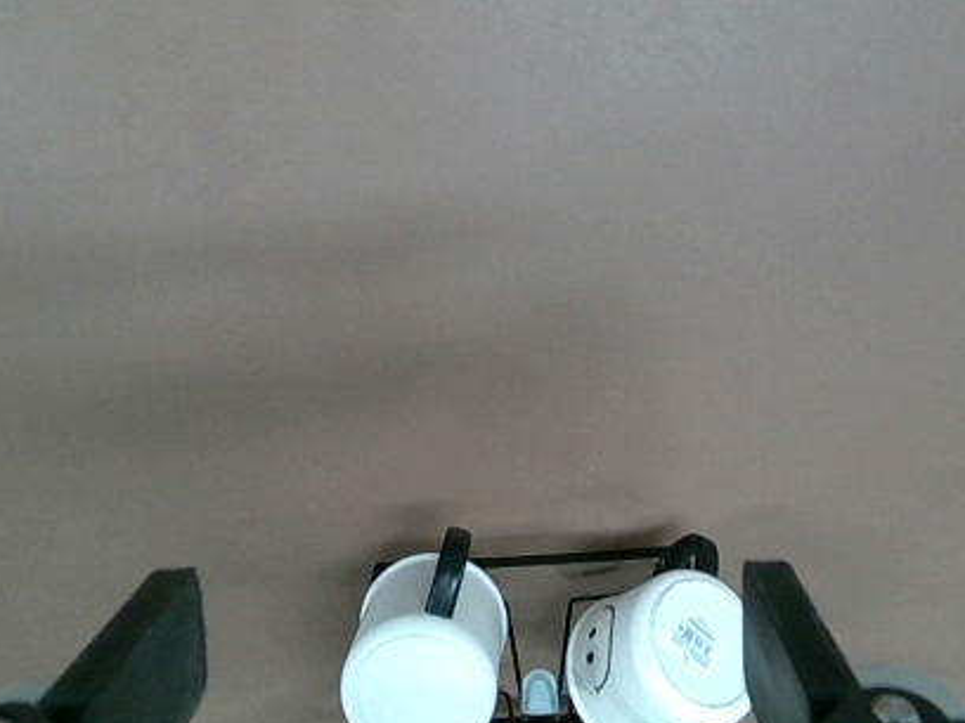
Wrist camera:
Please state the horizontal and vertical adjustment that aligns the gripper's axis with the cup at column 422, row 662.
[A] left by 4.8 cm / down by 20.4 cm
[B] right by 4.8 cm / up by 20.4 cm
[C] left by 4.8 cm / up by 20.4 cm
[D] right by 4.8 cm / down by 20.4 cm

A

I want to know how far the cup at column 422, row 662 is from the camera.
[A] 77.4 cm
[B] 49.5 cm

B

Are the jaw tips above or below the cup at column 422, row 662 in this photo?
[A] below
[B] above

B

